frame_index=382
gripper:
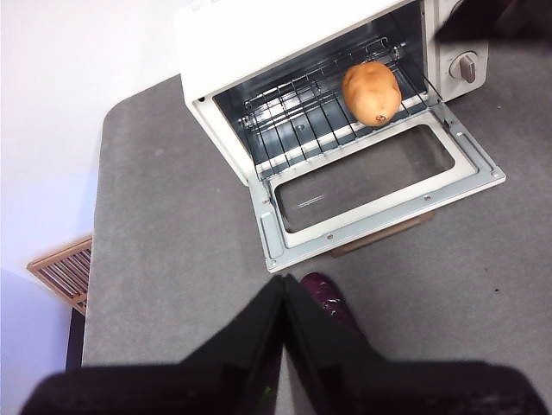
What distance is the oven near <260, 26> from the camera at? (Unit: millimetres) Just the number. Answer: 467
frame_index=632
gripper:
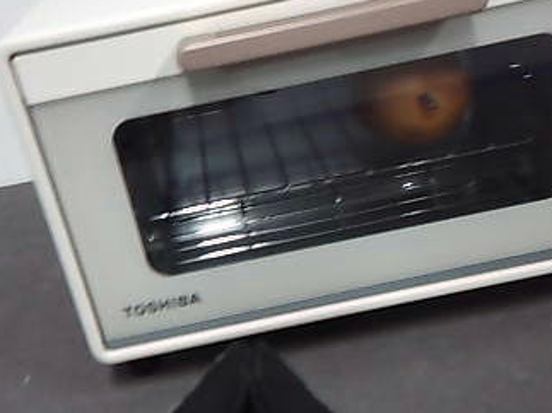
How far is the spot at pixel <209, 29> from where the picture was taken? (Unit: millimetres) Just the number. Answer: 350
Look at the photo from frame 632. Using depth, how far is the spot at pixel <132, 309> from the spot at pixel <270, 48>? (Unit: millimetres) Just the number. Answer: 160
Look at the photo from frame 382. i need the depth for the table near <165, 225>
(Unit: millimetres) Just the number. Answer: 641
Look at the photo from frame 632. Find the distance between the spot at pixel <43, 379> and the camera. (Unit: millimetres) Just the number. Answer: 464
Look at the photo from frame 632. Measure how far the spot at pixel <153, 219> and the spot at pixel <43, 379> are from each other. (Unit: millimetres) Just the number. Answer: 146
